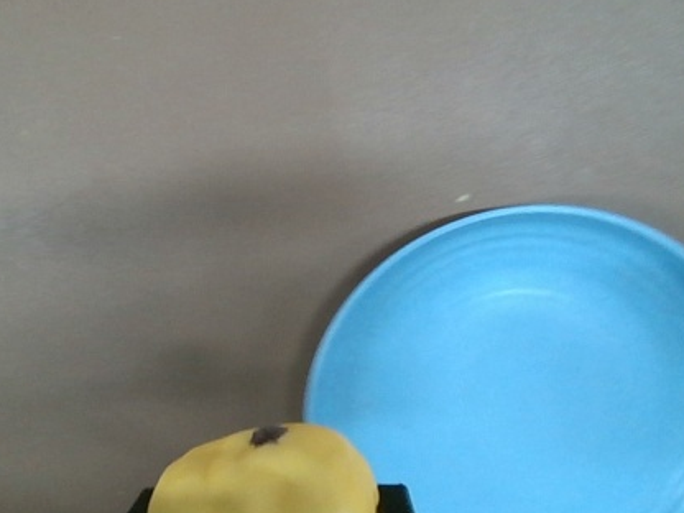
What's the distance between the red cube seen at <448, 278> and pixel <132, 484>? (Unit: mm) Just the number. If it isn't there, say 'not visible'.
not visible
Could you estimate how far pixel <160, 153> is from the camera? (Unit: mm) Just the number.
296
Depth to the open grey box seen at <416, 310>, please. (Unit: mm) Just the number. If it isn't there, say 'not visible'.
not visible
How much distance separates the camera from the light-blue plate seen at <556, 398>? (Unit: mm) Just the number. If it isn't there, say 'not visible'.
292
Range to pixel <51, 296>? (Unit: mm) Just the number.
311
